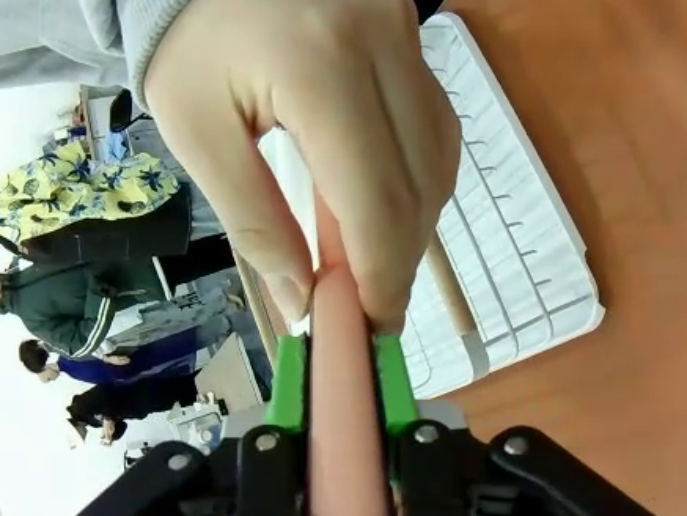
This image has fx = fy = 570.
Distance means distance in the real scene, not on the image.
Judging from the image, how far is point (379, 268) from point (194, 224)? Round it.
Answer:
approx. 206 cm
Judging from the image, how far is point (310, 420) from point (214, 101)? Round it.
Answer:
approx. 10 cm
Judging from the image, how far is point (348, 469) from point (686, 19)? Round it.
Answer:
approx. 36 cm
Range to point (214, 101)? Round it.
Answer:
approx. 17 cm
